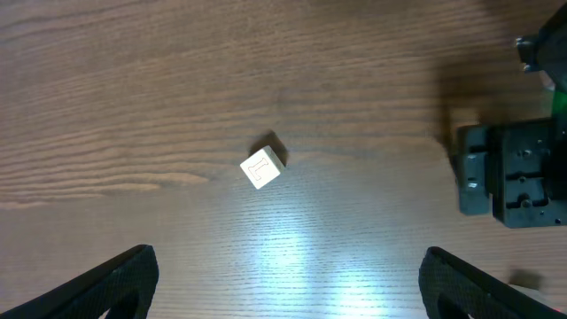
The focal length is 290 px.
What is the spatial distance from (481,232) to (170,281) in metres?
0.35

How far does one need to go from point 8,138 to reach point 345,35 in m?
0.42

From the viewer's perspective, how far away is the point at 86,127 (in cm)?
33.6

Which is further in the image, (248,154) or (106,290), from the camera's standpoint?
(248,154)

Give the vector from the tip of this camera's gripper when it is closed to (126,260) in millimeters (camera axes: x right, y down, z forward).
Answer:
(-44, -5, -16)

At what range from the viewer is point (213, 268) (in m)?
0.34

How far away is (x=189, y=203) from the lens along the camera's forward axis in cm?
33.0

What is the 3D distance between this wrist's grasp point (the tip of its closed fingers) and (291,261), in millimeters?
240

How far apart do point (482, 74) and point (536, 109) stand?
0.06 meters

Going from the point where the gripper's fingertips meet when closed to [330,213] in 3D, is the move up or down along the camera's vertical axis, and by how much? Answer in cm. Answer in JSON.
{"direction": "down", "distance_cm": 2.4}

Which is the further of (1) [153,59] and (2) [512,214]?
(1) [153,59]

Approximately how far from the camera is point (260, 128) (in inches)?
11.98

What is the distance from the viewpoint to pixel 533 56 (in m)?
0.18

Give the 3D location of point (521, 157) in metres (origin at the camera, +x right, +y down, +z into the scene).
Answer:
(0.147, -0.002, 0.177)

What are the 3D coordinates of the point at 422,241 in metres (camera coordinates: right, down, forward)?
(0.141, 0.085, 0.296)

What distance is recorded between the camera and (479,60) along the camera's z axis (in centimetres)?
26.4

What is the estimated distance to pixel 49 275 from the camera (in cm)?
37.6

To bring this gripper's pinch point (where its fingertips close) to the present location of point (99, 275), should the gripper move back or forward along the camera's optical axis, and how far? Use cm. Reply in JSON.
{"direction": "back", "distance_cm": 2.5}

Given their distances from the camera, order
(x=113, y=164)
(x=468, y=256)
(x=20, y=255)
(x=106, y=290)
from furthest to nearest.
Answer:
1. (x=20, y=255)
2. (x=113, y=164)
3. (x=468, y=256)
4. (x=106, y=290)

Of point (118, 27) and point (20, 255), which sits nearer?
point (118, 27)

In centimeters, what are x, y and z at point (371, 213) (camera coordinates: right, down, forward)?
(9.0, 5.6, 30.0)

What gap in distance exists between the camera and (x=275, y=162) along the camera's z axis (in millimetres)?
284

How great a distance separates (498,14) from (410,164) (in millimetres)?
154

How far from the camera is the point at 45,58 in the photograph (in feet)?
1.09

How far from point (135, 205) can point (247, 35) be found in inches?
9.23

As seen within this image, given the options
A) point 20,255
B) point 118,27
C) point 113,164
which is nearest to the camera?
point 118,27

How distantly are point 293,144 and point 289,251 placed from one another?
11.9 centimetres
